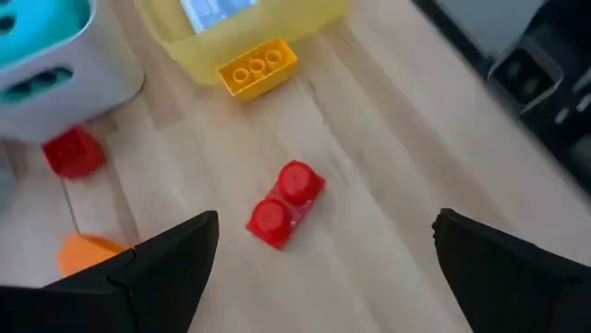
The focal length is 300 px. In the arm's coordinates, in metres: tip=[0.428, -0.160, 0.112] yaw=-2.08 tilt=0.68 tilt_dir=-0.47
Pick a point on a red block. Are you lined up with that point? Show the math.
Red block: at (280, 212)
Where the gripper would land if lowered straight down: (317, 248)
Offset right in the image ≈ -0.025 m
Offset up in the image ≈ 0.020 m
Image right, in the arm's axes = (cos(yaw), sin(yaw)) = (cos(-2.08), sin(-2.08)) = (-0.487, -0.873)
Image up, in the arm's axes = (-sin(yaw), cos(yaw)) = (0.873, -0.487)
Move = offset right * image right + offset up * image up = -0.025 * (-0.487, -0.873) + 0.020 * (0.873, -0.487) = (0.030, 0.012) m
New position = tip + move = (0.428, -0.160) + (0.030, 0.012) = (0.458, -0.148) m
Length of the move = sqrt(0.030^2 + 0.012^2) = 0.032 m
Lined up (within 0.02 m)? 0.032 >= 0.02, so no
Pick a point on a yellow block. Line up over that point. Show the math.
Yellow block: at (265, 66)
Where the gripper would land if lowered straight down: (317, 248)
Offset right in the image ≈ -0.042 m
Offset up in the image ≈ 0.149 m
Image right, in the arm's axes = (cos(yaw), sin(yaw)) = (cos(-2.08), sin(-2.08)) = (-0.487, -0.873)
Image up, in the arm's axes = (-sin(yaw), cos(yaw)) = (0.873, -0.487)
Move = offset right * image right + offset up * image up = -0.042 * (-0.487, -0.873) + 0.149 * (0.873, -0.487) = (0.151, -0.036) m
New position = tip + move = (0.428, -0.160) + (0.151, -0.036) = (0.579, -0.196) m
Length of the move = sqrt(0.151^2 + (-0.036)^2) = 0.155 m
Lined up to begin with (within 0.02 m)? 0.155 >= 0.02, so no
